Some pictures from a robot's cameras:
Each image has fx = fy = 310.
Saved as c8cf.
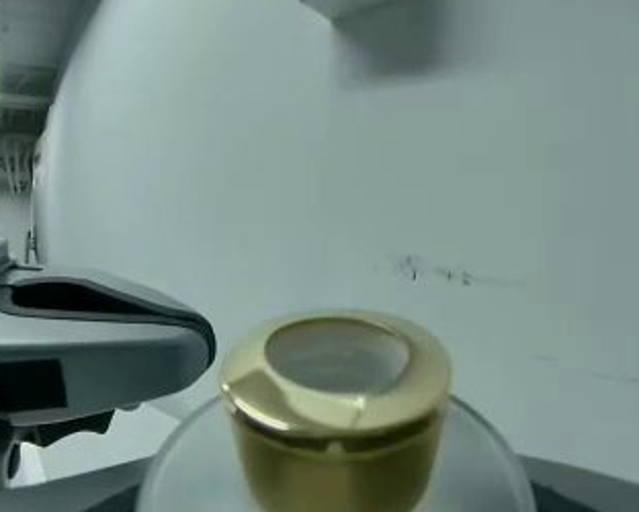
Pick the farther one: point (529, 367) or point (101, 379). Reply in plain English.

In terms of distance to the camera, between point (529, 367) and point (101, 379) the larger belongs to point (529, 367).

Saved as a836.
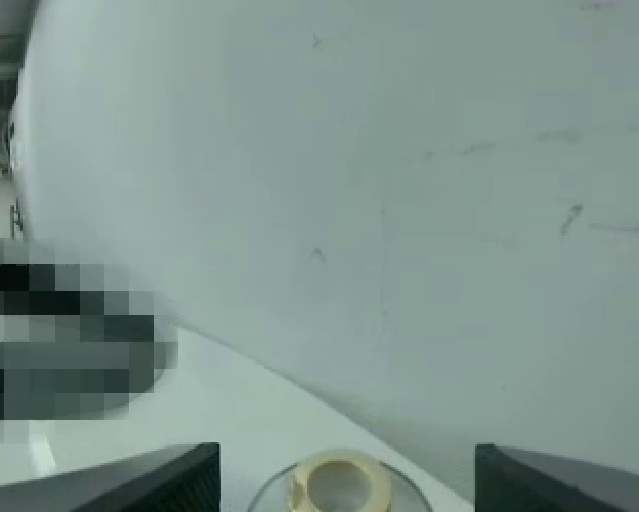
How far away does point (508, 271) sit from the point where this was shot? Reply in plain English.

The scene depth at point (508, 271) is 14.9 cm.

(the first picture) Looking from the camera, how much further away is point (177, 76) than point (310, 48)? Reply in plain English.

The extra depth of point (177, 76) over point (310, 48) is 18.6 cm.

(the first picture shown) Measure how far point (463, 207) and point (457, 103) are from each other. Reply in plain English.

The actual distance between point (463, 207) and point (457, 103) is close to 7.3 cm.

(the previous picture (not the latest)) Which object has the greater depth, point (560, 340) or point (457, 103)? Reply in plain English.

For point (560, 340) versus point (457, 103), the deeper object is point (457, 103).

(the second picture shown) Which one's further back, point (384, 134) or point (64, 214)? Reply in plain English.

Checking point (384, 134) against point (64, 214), the farther from the camera turns out to be point (64, 214).

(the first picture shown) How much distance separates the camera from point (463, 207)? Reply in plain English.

The scene depth at point (463, 207) is 19.6 cm.

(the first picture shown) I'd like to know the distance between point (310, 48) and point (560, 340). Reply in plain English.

Point (310, 48) and point (560, 340) are 32.2 cm apart.

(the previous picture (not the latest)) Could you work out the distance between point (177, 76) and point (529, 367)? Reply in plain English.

The real-world distance between point (177, 76) and point (529, 367) is approximately 60.3 cm.

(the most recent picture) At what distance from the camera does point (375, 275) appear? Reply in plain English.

From where the picture was taken, point (375, 275) is about 20.3 cm away.

